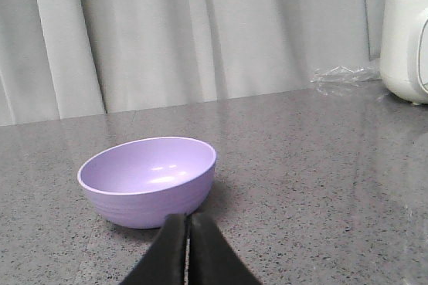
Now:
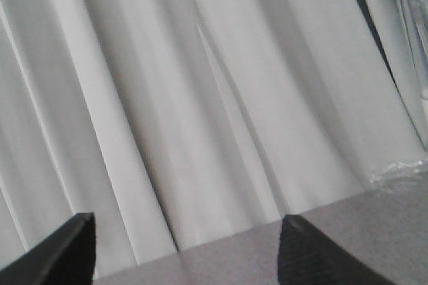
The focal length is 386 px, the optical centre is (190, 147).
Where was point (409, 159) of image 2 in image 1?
[352, 65]
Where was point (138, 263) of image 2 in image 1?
[61, 117]
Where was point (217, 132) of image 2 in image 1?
out of view
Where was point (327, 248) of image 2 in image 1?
on the gripper
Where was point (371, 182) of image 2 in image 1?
[311, 82]
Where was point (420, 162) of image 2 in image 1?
[362, 70]
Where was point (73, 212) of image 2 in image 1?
out of view
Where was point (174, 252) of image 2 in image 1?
[102, 113]
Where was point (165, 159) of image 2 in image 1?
[109, 10]
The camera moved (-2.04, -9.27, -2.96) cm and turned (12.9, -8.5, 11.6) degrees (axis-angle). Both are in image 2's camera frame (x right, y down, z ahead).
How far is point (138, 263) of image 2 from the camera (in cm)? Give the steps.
Match in image 1: (61, 117)
Lens distortion: small
With the camera's turn undone = (61, 117) rotated by (-12.9, 8.5, -11.6) degrees = (126, 224)
Parallax in y = 224 - 263 = -39 px
Pixels from centre = 224 - 147 = 77 px
Depth = (focal length * move down - pixels from centre * move ahead) / parallax = (386 * (-9.27) - 77 * (-2.96)) / (-39) = (-3578.22 - (-227.92)) / (-39) = -3350.3 / (-39) = 85.9 cm
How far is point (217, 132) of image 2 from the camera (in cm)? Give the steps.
Match in image 1: out of view, so can't triangulate
Depth by eye: about 82.3 cm
